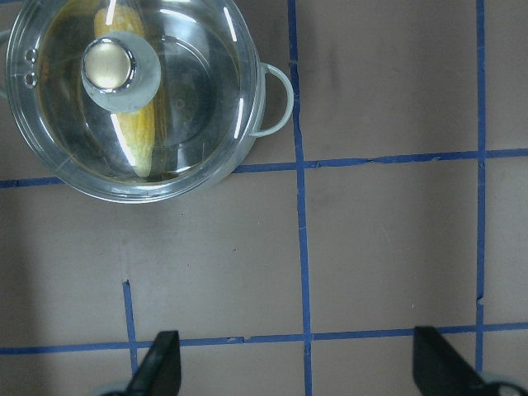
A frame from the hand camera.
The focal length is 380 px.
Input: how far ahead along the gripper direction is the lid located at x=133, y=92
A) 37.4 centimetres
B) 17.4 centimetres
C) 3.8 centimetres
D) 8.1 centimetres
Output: B
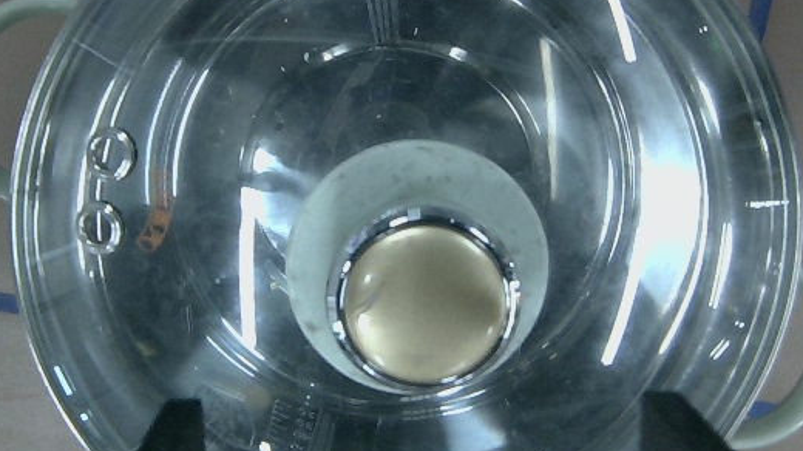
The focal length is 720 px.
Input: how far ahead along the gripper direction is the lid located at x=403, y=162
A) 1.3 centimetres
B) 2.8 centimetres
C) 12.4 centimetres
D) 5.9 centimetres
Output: B
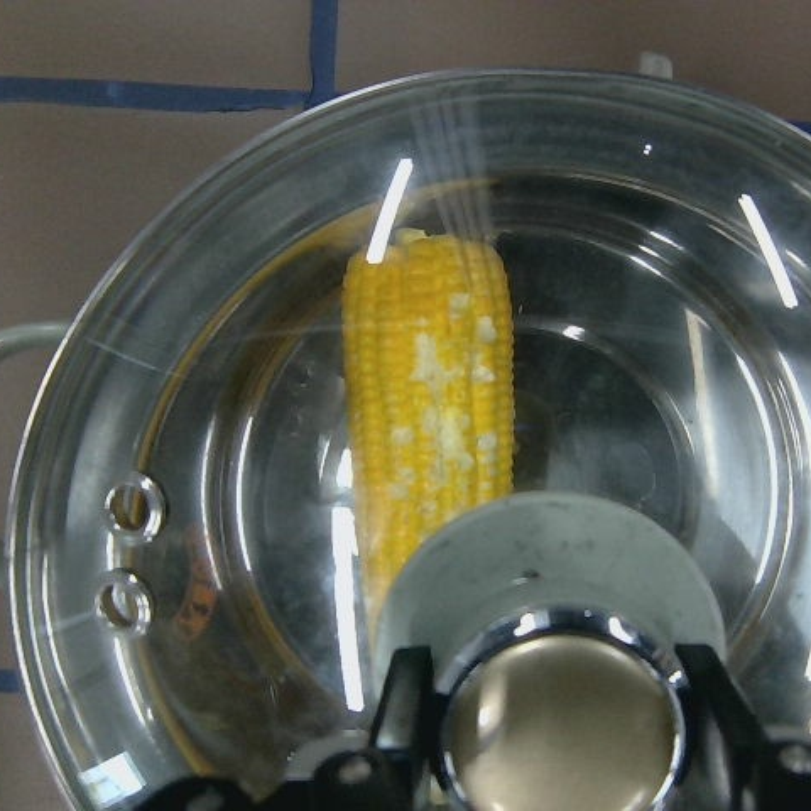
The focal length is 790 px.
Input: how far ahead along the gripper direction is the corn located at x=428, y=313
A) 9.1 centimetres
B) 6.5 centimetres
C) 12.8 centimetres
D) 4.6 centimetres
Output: B
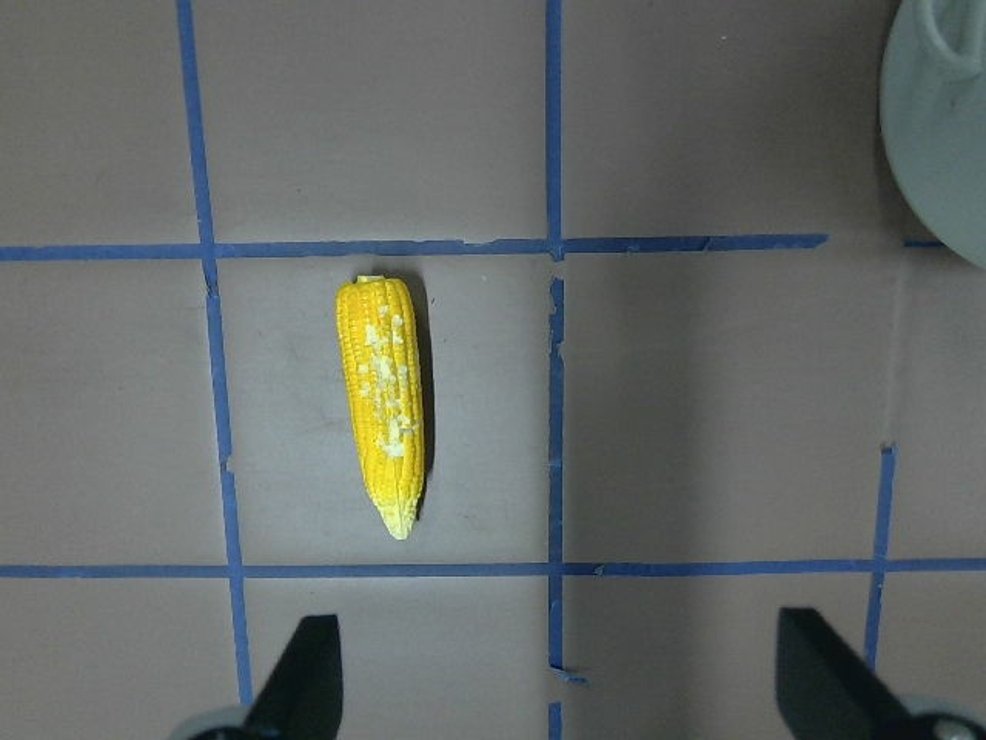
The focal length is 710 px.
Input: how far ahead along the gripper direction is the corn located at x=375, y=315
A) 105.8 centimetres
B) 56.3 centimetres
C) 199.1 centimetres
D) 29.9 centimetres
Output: D
